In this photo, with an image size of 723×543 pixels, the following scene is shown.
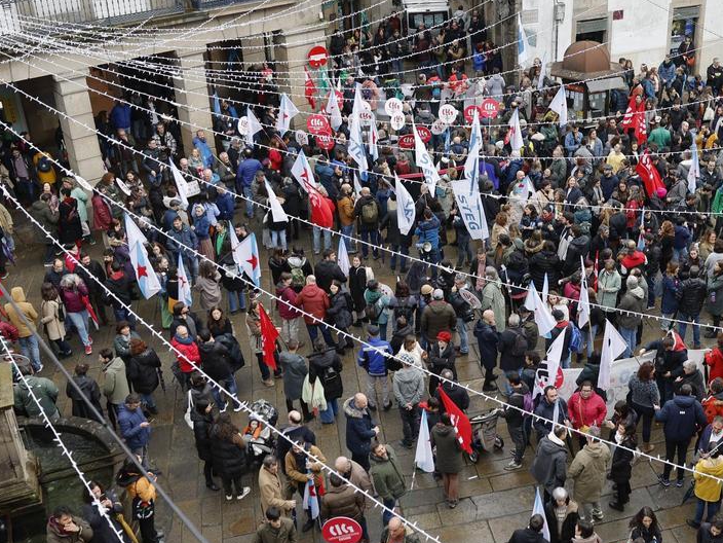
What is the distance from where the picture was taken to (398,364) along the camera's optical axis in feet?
47.2

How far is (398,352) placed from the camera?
14.0 m

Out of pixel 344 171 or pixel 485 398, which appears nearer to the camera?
pixel 485 398

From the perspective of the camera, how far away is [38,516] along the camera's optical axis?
12.9m

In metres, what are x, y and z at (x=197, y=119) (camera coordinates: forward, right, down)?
(25.77, -4.22, -3.93)

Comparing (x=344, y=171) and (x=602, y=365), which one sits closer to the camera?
(x=602, y=365)

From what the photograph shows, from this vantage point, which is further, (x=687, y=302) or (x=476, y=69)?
(x=476, y=69)

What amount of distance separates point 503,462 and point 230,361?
172 inches

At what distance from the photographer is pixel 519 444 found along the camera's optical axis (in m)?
13.4

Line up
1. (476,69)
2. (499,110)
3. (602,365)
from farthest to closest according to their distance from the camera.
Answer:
(476,69) > (499,110) > (602,365)

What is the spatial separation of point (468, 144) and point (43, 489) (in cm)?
1264

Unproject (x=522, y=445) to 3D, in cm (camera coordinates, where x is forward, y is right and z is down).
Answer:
(1336, 224, 243)

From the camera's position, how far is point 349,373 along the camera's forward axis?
1624 centimetres

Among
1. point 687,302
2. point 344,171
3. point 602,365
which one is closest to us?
point 602,365

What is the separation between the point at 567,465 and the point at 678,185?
832 centimetres

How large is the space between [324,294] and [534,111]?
11.7 meters

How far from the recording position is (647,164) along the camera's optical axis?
18.9 metres

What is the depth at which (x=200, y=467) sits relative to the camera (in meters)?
14.2

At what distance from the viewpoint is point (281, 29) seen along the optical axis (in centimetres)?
2643

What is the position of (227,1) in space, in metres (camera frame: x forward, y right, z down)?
(25.47, -3.41, -6.92)

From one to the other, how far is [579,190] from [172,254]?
7845 mm

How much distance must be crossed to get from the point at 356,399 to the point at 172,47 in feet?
49.2

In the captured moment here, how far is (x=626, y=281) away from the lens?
15338 mm
